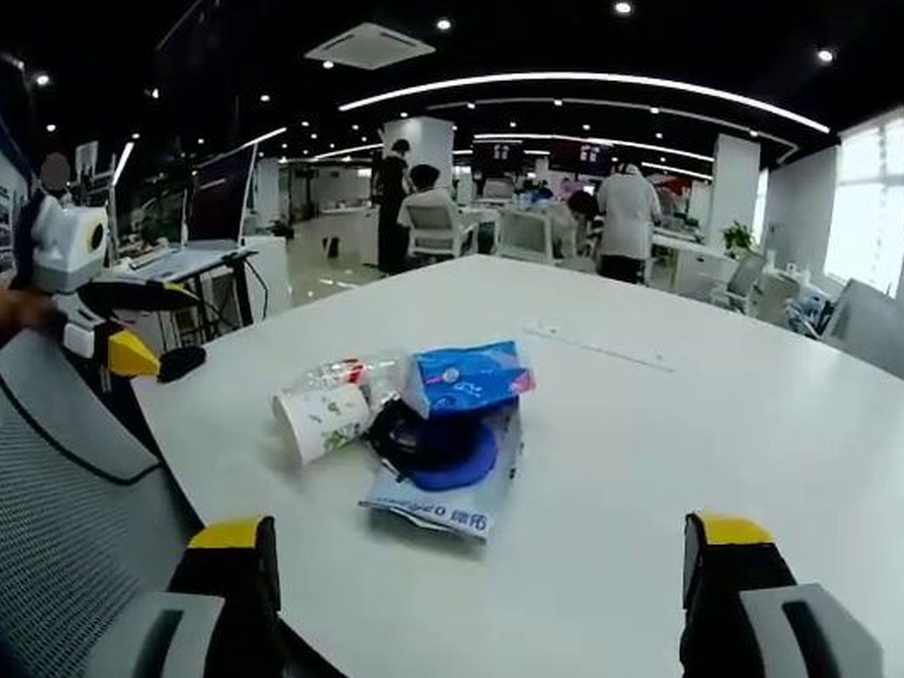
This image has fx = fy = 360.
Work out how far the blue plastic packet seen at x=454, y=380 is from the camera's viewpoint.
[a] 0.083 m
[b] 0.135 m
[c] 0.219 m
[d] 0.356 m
d

